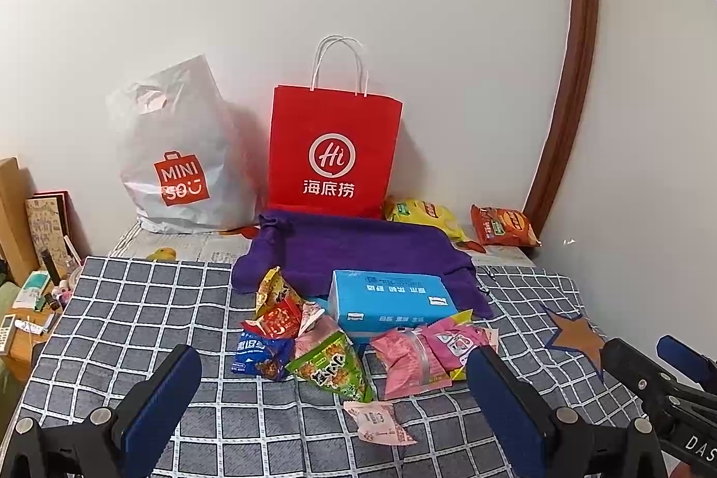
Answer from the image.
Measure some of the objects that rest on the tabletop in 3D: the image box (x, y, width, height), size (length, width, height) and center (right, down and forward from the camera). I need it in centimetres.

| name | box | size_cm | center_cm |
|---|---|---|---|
| green snack bag | [286, 331, 87, 71] | [9.0, 3.2, 5.8] | [-2.4, 13.3, 30.7] |

